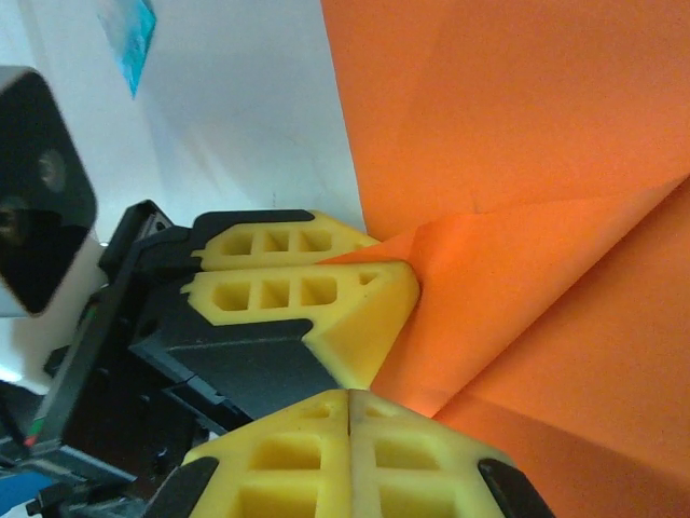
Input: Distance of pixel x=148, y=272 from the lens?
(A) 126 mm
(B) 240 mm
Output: A
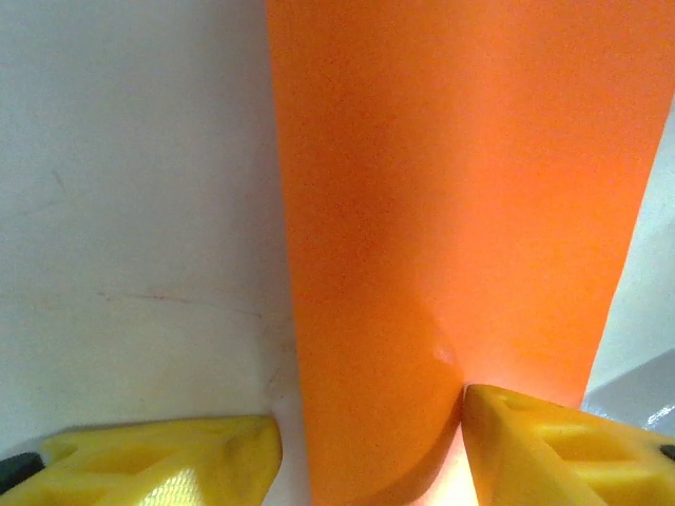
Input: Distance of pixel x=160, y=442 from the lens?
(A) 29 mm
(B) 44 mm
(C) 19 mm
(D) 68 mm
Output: D
